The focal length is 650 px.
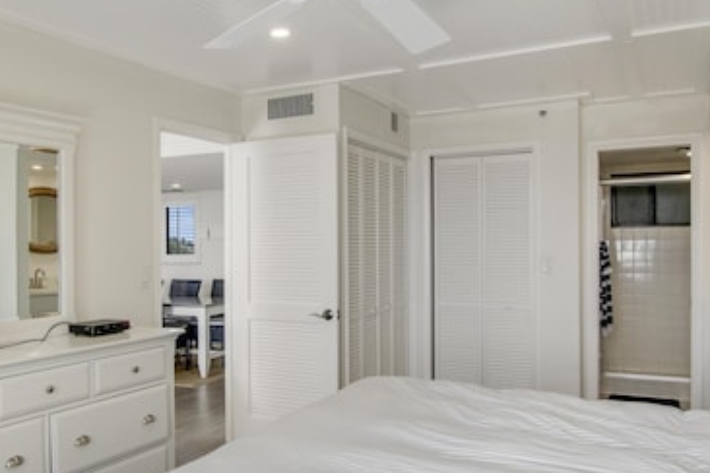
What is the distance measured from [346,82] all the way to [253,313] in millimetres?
1662

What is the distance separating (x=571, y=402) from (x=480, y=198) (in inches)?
118

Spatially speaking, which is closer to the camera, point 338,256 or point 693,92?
point 338,256

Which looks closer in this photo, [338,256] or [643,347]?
[338,256]

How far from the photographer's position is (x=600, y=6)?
3143 mm

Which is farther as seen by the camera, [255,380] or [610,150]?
[610,150]

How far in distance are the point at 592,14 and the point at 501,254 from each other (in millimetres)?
2412

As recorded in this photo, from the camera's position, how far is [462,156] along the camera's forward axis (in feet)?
18.1

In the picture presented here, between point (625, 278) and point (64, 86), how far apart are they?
5506 millimetres

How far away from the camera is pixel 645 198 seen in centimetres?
670

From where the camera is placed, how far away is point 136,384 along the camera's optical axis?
2.97 m

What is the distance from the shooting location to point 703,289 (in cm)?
497

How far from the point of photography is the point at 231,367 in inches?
173

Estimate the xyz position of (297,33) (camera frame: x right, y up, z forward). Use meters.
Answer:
(-0.30, 1.03, 3.31)

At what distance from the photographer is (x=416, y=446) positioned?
207 centimetres

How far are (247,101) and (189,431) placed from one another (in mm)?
2473

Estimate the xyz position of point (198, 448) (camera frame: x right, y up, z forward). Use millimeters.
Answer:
(-1077, -1462, 4285)

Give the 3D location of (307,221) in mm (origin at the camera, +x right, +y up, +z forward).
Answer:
(-323, 92, 4221)

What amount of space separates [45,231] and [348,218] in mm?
2007

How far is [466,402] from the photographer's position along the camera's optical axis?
262 cm

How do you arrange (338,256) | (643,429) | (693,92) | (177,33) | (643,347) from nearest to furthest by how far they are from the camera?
(643,429) < (177,33) < (338,256) < (693,92) < (643,347)

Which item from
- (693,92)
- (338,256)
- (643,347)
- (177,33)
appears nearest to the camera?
(177,33)

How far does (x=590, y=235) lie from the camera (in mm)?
5139
